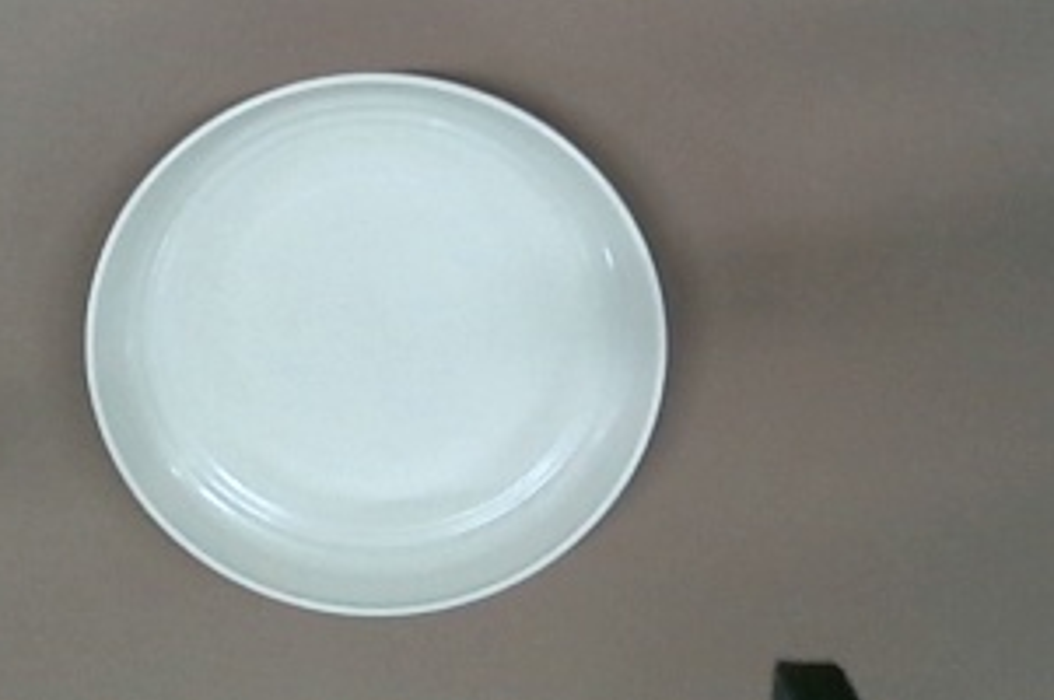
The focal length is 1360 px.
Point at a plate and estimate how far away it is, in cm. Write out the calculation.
Pixel: (376, 330)
Edges: (89, 344), (663, 344)
Size in pixels = 663 − 89 = 574 px
Physical size ≈ 19.7 cm
Distance from the camera = focal length × physical size ÷ size in pixels = 1360 × 19.7 ÷ 574 = 46.7 cm
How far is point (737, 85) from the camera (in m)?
0.465
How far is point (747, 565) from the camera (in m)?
0.513
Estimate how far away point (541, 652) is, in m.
0.522
